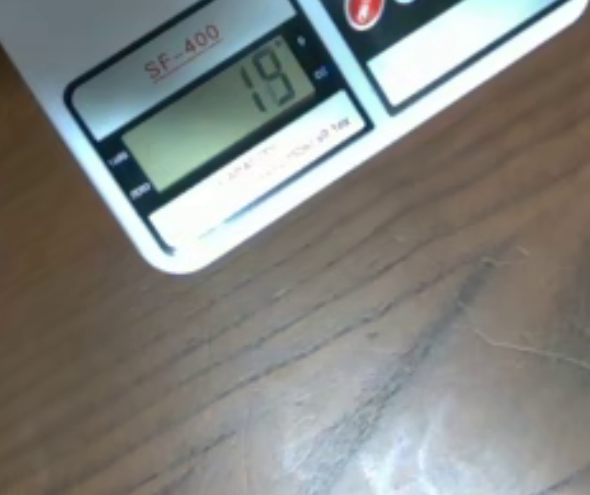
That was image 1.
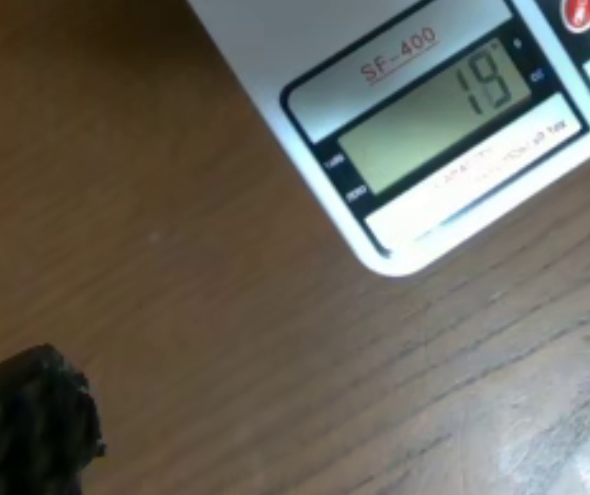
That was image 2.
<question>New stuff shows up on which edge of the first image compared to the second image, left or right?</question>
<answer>right</answer>
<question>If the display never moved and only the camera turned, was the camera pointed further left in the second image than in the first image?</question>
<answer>yes</answer>
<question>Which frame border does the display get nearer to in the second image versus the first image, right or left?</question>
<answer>right</answer>
